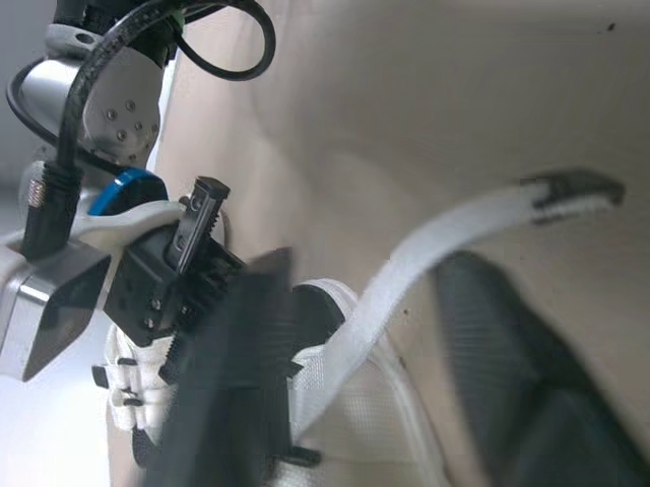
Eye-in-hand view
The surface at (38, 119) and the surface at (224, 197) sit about 0.10 meters from each other.
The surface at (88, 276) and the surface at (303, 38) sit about 0.20 meters from each other.
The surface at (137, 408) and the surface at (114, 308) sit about 0.19 meters from each other.
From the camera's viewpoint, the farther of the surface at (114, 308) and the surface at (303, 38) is the surface at (303, 38).
